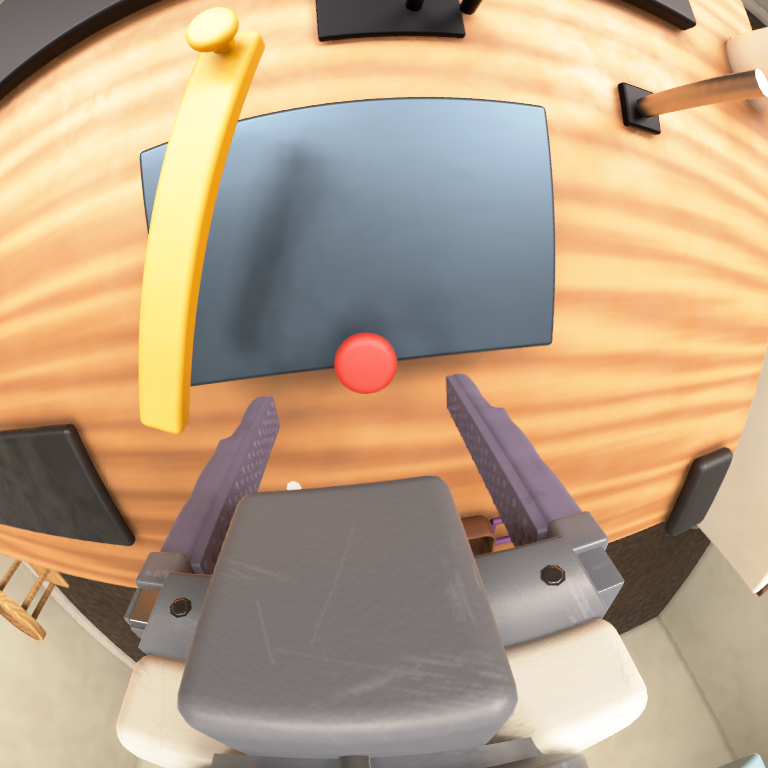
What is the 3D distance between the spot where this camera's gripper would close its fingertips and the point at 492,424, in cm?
6.9

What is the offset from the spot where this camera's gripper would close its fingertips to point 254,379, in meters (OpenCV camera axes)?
(-0.086, -0.012, 0.089)

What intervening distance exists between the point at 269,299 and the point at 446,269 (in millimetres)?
88

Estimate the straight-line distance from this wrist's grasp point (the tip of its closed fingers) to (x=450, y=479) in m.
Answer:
0.175

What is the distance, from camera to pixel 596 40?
0.156m

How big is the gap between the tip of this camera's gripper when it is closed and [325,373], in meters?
0.098

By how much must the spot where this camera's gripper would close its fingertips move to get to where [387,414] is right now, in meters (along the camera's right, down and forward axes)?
(0.014, 0.015, 0.109)

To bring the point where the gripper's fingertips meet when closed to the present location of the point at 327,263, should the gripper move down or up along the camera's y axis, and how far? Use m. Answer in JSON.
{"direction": "up", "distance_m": 0.066}

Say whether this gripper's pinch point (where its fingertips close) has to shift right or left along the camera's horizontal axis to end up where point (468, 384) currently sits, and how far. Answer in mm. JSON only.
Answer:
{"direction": "right", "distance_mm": 47}

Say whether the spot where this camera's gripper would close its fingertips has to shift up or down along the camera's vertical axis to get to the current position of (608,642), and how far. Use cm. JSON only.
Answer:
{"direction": "down", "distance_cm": 3.0}

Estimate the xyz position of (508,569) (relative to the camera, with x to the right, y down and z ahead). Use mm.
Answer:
(22, 33, 55)

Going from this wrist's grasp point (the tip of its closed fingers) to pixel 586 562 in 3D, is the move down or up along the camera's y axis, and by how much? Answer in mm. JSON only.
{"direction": "down", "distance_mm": 30}

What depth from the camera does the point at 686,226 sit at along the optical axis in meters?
0.224

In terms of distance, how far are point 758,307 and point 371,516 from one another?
52.2 cm

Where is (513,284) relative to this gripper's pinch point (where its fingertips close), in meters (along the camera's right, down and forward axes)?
(0.078, -0.060, 0.006)

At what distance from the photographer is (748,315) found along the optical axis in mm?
265

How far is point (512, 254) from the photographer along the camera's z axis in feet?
0.549

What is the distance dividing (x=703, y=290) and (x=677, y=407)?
0.131 meters

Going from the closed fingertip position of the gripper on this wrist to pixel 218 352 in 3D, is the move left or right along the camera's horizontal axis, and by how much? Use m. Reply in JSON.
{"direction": "left", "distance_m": 0.077}

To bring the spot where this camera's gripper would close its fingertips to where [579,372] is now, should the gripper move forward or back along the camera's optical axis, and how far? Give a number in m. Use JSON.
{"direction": "forward", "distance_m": 0.107}
